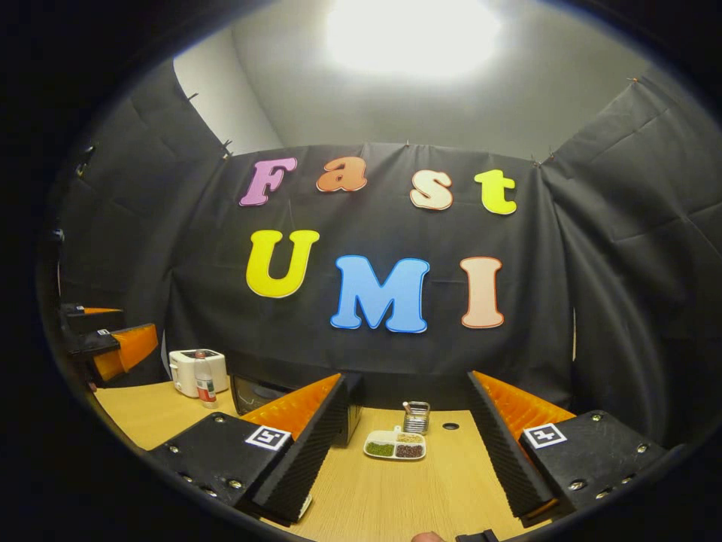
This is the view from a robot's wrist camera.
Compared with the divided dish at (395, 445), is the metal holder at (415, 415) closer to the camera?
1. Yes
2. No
2

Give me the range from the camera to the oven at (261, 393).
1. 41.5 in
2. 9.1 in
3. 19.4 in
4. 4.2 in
3

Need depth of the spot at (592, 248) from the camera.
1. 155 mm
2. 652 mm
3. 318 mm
2

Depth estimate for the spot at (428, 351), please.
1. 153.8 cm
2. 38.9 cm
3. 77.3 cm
3

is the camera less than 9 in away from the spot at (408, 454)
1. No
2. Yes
1

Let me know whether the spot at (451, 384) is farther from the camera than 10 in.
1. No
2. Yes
2

